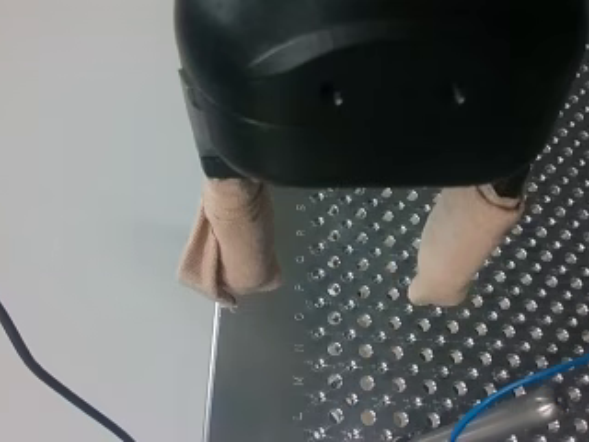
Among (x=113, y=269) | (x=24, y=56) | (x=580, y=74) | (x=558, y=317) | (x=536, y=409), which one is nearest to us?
(x=536, y=409)

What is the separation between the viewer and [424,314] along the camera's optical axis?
0.367 metres

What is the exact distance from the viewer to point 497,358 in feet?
1.182

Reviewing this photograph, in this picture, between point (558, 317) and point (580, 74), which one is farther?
point (580, 74)

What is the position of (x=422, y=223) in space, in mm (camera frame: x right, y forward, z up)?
(93, 401, -2)

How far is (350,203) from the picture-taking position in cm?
39.8

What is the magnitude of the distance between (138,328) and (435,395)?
0.606 ft

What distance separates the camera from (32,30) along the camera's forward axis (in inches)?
16.81

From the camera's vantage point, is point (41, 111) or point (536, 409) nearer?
point (536, 409)

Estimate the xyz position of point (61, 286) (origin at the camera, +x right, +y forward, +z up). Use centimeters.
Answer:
(-13.8, 33.7, -3.9)

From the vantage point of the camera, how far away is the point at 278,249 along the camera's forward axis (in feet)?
1.219

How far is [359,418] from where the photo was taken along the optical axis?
1.072ft

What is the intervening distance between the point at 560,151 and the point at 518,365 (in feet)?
0.638

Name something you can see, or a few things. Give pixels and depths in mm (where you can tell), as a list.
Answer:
- metal post (510,417): 201 mm
- black wire (11,332)

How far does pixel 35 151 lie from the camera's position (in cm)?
37.7

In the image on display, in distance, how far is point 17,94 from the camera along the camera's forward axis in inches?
15.64

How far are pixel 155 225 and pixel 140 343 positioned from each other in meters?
0.078

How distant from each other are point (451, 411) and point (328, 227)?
0.468ft
